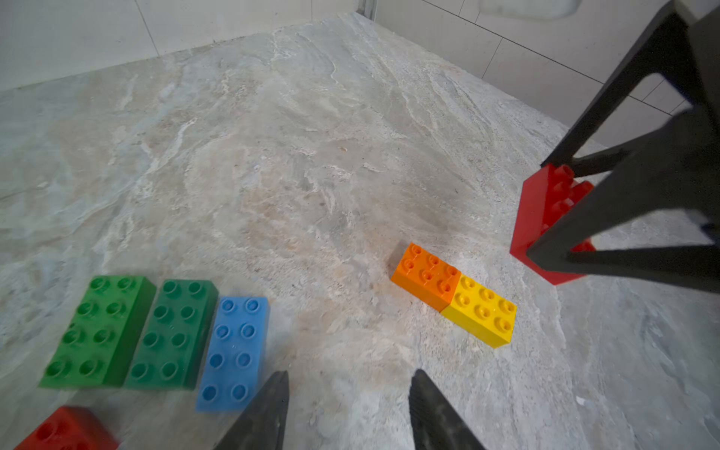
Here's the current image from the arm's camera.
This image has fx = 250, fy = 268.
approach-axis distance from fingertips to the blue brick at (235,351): 4 centimeters
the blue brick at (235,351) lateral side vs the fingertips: left
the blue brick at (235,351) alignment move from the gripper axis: 7 centimeters to the left, 4 centimeters down
